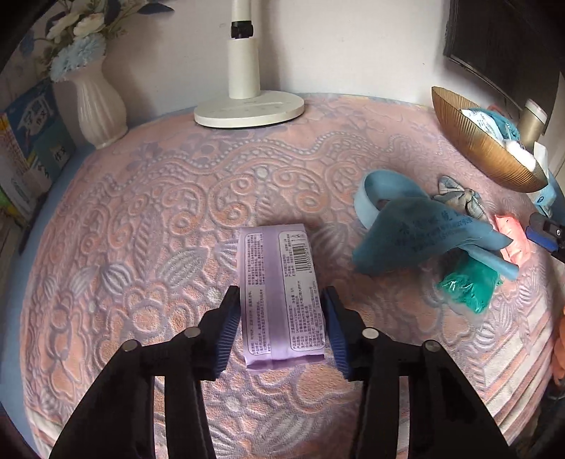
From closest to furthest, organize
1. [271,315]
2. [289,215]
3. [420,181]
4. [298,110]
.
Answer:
1. [271,315]
2. [289,215]
3. [420,181]
4. [298,110]

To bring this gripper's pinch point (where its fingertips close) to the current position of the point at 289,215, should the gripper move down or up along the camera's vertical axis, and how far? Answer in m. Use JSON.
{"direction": "up", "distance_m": 0.050}

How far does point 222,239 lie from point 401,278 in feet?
0.411

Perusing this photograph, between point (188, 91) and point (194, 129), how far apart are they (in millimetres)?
154

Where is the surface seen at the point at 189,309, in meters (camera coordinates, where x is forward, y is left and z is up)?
(0.118, 0.054, -0.044)

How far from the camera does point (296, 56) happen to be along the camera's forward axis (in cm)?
29.1

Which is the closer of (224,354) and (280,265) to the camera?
(224,354)

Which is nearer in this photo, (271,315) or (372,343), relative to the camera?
(372,343)

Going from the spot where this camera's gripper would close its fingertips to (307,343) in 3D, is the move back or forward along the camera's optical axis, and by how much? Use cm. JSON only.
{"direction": "back", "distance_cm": 3.8}

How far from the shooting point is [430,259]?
0.135 meters

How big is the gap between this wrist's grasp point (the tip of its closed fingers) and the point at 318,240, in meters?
0.044

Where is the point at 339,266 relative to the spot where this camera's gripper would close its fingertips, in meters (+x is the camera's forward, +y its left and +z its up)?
(0.005, -0.038, 0.015)

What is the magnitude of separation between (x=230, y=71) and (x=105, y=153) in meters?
0.226

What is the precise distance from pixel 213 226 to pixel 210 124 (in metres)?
0.151

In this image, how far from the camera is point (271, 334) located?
0.094m

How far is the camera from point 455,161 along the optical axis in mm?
219

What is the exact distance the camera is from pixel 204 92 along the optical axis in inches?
12.44

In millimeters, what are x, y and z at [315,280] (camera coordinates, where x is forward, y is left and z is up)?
(110, -18, -23)

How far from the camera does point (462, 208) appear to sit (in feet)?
0.507

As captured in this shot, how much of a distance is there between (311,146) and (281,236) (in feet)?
0.432

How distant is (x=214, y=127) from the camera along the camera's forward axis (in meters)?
0.238

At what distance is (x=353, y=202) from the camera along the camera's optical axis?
0.547 feet

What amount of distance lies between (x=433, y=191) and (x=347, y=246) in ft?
0.422

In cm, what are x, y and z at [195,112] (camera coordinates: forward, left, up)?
(24.1, 11.4, 16.5)

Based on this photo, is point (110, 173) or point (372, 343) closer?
point (372, 343)

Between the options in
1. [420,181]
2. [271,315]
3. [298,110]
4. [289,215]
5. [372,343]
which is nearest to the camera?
[372,343]

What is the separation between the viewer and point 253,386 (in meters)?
0.093
